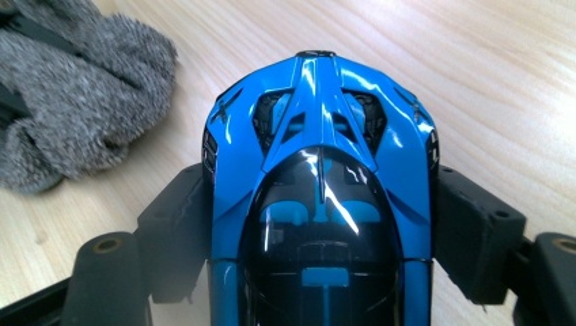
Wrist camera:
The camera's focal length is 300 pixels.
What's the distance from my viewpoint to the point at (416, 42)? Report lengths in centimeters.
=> 18.1 centimeters
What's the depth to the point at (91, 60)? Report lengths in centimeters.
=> 14.6 centimeters
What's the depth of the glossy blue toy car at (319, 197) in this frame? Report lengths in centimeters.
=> 7.0 centimeters
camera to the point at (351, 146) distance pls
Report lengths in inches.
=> 2.9 inches
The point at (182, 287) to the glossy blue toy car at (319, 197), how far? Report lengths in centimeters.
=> 3.9 centimeters
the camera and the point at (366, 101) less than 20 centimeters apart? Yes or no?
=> yes
